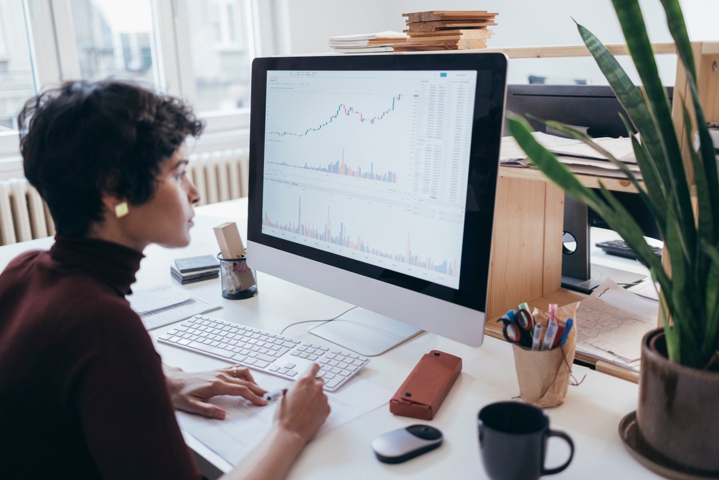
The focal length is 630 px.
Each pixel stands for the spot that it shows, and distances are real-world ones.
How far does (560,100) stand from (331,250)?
710 millimetres

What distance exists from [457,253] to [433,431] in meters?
0.25

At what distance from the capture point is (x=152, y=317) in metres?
1.22

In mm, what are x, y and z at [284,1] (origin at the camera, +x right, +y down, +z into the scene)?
(-412, -1307, 3463)

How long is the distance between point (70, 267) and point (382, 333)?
0.55 m

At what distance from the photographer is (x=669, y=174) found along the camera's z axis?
27.3 inches

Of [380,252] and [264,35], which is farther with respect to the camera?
[264,35]

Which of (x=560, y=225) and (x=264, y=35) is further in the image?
(x=264, y=35)

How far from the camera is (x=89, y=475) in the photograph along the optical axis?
74 centimetres

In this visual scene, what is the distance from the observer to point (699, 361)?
0.72m

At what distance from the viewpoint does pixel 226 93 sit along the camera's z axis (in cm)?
353

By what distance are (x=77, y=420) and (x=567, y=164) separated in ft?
2.53

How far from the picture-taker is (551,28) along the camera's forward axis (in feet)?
10.8

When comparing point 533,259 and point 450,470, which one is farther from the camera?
point 533,259

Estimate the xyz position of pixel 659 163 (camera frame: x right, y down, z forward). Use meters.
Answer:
(0.34, -0.09, 0.72)

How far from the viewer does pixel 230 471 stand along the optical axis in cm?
75

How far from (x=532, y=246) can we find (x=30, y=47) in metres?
2.46

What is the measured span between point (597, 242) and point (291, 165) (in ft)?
3.09

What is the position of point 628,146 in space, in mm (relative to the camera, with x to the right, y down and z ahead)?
(438, -152, 1029)

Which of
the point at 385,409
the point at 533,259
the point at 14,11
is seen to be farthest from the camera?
the point at 14,11

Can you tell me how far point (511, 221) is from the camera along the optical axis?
1.15 meters

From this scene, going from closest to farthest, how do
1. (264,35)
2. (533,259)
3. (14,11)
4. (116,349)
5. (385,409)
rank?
1. (116,349)
2. (385,409)
3. (533,259)
4. (14,11)
5. (264,35)

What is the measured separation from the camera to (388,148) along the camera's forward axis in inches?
38.5
